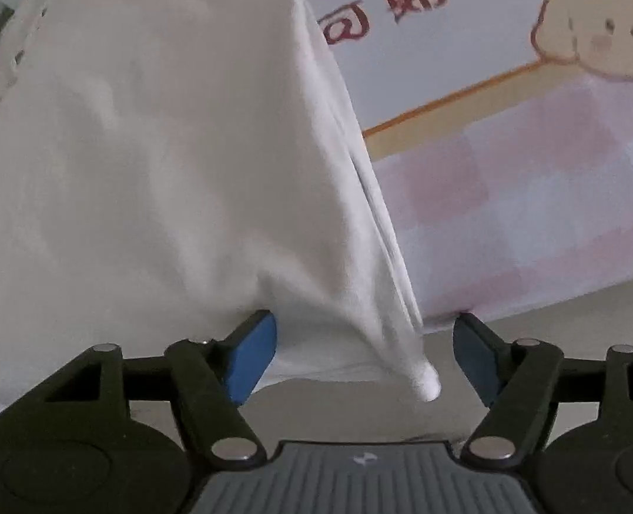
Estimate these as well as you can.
Relative to point (567, 32), how far back does point (140, 181) sit?
Options: 50.4 cm | 14.8 cm | 8.0 cm | 27.3 cm
Answer: 8.0 cm
